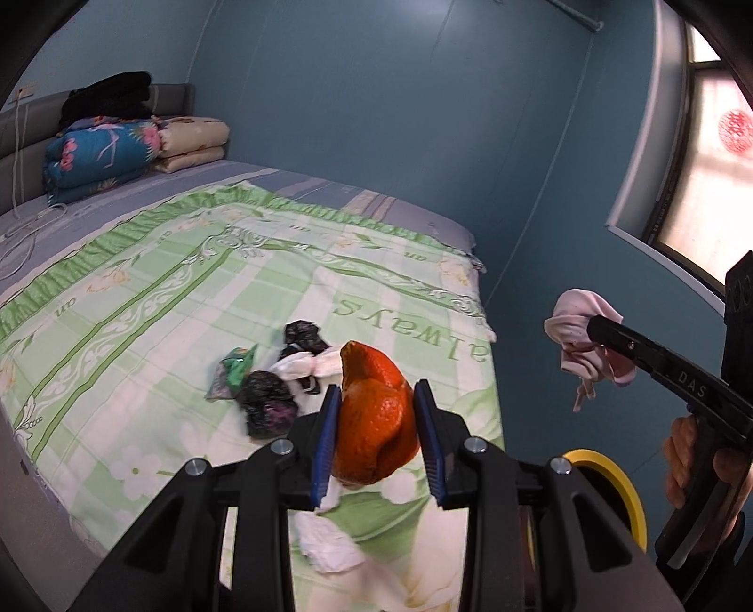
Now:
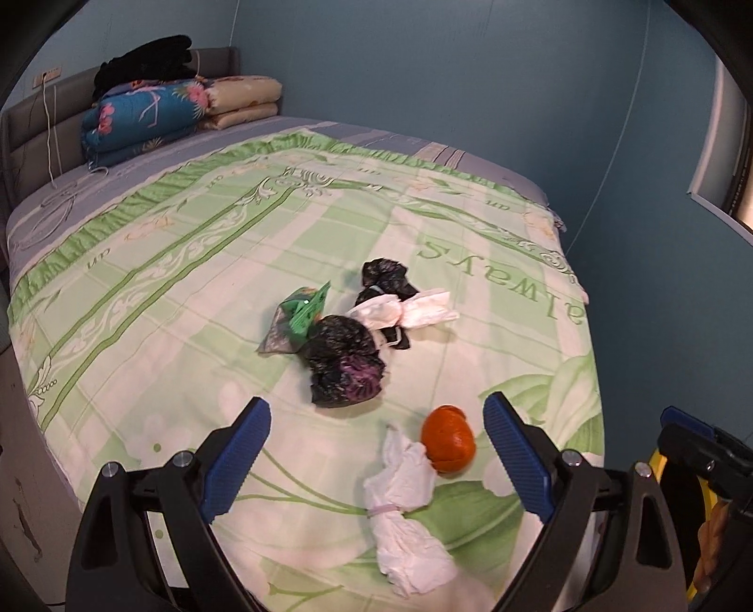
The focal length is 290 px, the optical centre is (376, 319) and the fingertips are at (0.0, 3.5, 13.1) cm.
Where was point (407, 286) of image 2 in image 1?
[320, 342]
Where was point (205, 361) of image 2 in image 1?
[167, 405]
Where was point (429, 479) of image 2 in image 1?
[335, 489]
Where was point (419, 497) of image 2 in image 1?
[328, 501]
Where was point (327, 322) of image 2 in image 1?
[255, 376]
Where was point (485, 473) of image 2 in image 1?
[383, 486]
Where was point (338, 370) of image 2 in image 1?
[263, 412]
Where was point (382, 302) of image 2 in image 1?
[296, 359]
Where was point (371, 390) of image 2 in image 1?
[289, 425]
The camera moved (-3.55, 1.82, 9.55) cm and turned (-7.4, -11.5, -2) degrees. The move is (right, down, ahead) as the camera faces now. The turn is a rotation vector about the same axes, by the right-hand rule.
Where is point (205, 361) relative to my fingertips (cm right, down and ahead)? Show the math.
In image 1: (167, 405)
Lens distortion: too large to triangulate
Depth by eye ≈ 26.2 cm
Right of the camera ≈ -17.8 cm
Down from the camera ≈ 4.4 cm
Offset = (right, down, depth) - fingertips = (-17.8, 4.4, 26.2) - (0.0, 3.5, 13.1) = (-17.8, 0.9, 13.1) cm
Would closing now pinch that exact spot? no
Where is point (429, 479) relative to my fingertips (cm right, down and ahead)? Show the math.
In image 1: (335, 489)
Lens distortion: too large to triangulate
Depth by eye ≈ 20.9 cm
Right of the camera ≈ 4.3 cm
Down from the camera ≈ 13.1 cm
Offset = (right, down, depth) - fingertips = (4.3, 13.1, 20.9) - (0.0, 3.5, 13.1) = (4.3, 9.6, 7.8) cm
Would closing now pinch that exact spot? no
